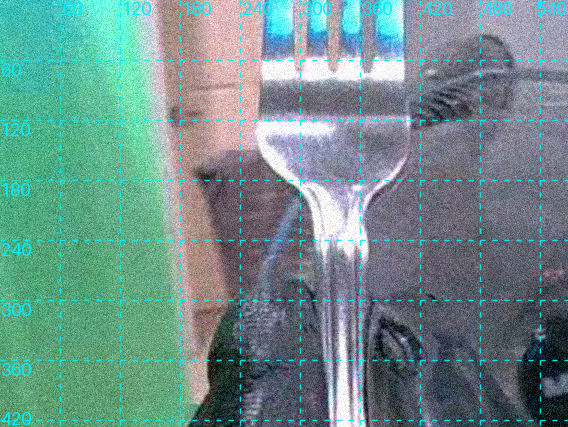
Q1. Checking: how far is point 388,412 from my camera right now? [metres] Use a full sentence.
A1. In this image, the depth of point 388,412 is roughly 0.069 m.

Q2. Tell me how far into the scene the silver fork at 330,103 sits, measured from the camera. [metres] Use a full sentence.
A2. The silver fork at 330,103 is at a depth of 0.116 m.

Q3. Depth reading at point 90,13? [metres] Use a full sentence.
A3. Looking through the camera, point 90,13 is about 0.362 m away.

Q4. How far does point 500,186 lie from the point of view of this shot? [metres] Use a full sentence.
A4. The distance from the camera to point 500,186 is 0.516 m.

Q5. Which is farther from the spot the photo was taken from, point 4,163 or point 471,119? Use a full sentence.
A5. Of point 4,163 and point 471,119, the one farther from the camera is point 471,119.

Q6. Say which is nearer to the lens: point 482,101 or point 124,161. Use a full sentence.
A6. Of the two, point 482,101 and point 124,161, the one nearest the camera is point 124,161.

